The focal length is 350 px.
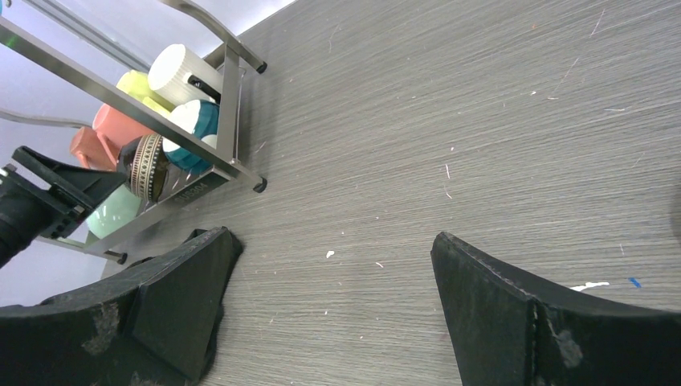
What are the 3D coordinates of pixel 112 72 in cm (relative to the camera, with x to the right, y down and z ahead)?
(-57.2, -31.7, 87.5)

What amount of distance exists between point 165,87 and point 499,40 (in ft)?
1.492

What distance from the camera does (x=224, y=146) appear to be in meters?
0.475

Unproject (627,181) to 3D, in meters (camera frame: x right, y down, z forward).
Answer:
(0.214, -0.012, 0.252)

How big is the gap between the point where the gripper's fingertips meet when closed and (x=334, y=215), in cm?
25.5

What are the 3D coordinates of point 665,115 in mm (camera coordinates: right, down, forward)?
(244, -61, 255)

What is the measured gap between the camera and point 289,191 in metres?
0.467

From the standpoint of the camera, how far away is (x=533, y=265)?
0.267m

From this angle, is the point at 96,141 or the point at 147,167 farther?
the point at 96,141

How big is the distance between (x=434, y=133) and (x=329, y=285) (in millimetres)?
196

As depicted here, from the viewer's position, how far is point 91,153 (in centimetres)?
62.7

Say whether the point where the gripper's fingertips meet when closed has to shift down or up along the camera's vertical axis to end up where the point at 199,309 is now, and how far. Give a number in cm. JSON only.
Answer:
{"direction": "down", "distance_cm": 2.0}

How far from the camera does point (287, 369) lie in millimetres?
361

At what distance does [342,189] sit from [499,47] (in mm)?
227

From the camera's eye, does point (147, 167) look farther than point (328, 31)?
No

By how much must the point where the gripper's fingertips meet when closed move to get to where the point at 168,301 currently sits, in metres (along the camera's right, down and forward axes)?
(-0.044, 0.011, -0.053)

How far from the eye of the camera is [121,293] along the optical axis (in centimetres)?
8.0

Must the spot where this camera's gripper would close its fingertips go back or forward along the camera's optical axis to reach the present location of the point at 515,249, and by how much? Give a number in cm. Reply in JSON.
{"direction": "forward", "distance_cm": 13.0}

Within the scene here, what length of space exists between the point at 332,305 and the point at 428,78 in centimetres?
27.7

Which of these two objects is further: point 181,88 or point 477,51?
point 181,88

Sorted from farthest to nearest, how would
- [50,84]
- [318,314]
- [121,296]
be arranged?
[50,84] > [318,314] > [121,296]

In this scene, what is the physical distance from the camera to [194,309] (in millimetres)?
114

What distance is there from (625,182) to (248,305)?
15.59 inches

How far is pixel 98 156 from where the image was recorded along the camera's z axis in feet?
2.081

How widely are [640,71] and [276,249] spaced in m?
0.396

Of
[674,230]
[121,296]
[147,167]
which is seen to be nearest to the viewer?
[121,296]

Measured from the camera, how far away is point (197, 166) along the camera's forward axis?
0.507 metres
